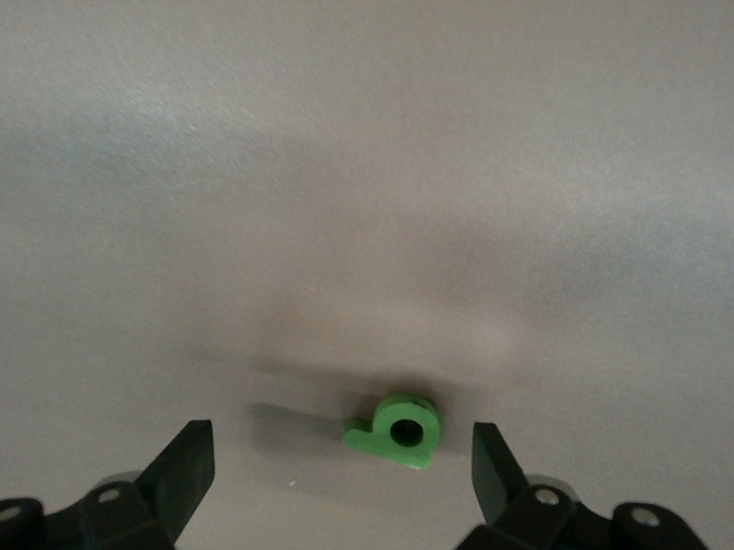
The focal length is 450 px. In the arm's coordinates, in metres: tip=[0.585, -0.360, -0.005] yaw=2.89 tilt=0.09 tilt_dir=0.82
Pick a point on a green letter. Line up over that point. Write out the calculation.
Green letter: at (397, 433)
Where the gripper would land: (342, 446)
Gap right in the picture ≈ 0.020 m
Gap up in the picture ≈ 0.007 m
Picture right, in the arm's axes = (cos(yaw), sin(yaw)) = (cos(2.89), sin(2.89)) = (-0.969, 0.249)
Picture up, in the arm's axes = (-sin(yaw), cos(yaw)) = (-0.249, -0.969)
Move = gap right × picture right + gap up × picture up = 0.020 × (-0.969, 0.249) + 0.007 × (-0.249, -0.969) = (-0.021, -0.002) m
Target = tip + move = (0.585, -0.360) + (-0.021, -0.002) = (0.564, -0.362) m
Distance to move = √((-0.021)² + (-0.002)²) = 0.021 m
Lined up before moving (within 0.02 m)? 0.021 ≥ 0.02, so no
